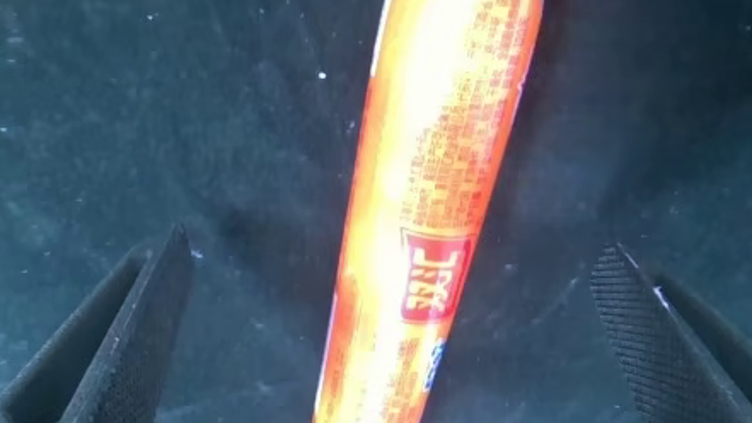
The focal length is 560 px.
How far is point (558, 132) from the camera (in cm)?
12.2
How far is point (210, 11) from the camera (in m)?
0.11
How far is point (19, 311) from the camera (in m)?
0.15
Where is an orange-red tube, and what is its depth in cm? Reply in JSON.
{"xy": [462, 12], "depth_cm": 8.9}
